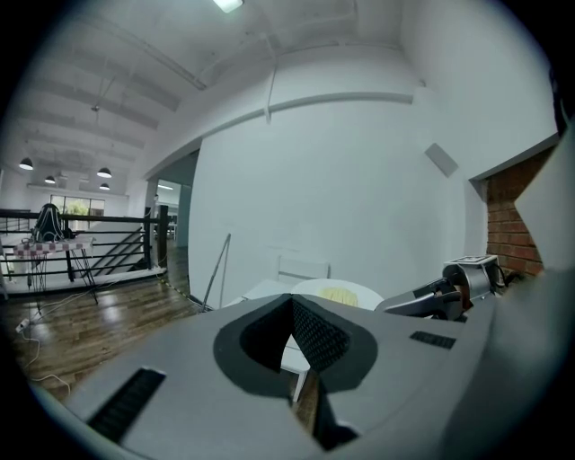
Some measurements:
what is the distance from camera to point (216, 296) minus the distance to point (302, 198)
Report lengths in mm. A rough figure will do. Just the number.
306

Tell me the distance between the camera and point (260, 177). Report lengths in mm. A rough figure will do. Just the number.
1021

distance from camera to point (216, 275), in mm? A rough figure will do. Just the number.
1196

